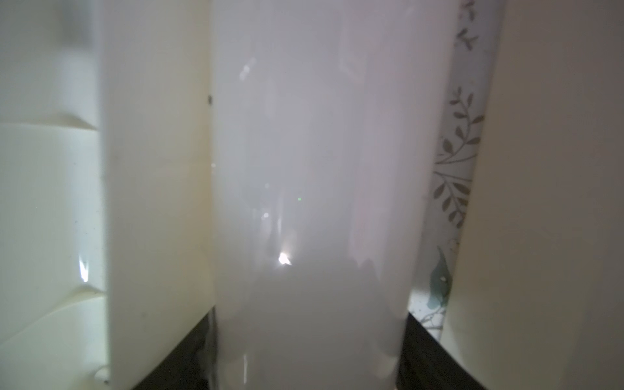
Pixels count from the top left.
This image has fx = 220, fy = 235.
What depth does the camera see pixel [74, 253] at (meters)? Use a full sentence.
In this image, the depth of pixel [74, 253] is roughly 0.095 m.
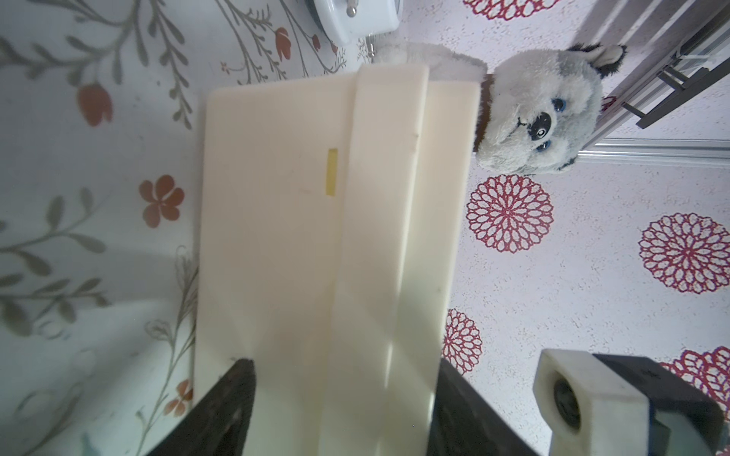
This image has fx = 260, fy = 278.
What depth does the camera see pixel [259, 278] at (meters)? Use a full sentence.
In this image, the depth of pixel [259, 278] is roughly 0.092 m.
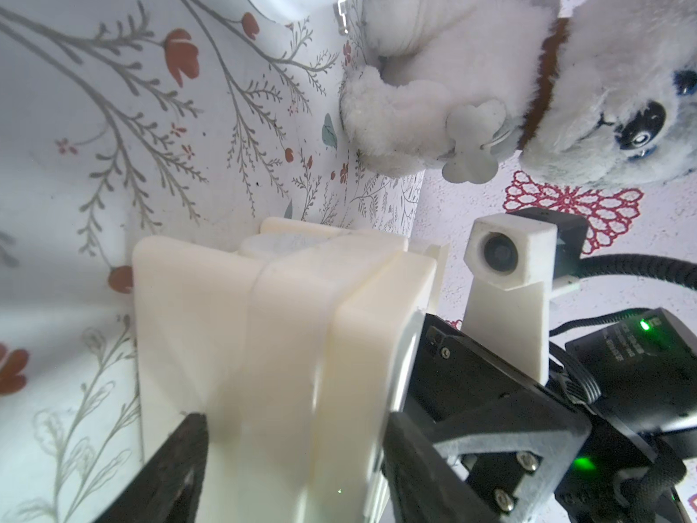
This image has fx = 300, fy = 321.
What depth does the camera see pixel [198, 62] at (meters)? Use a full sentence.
In this image, the depth of pixel [198, 62] is roughly 0.101 m.
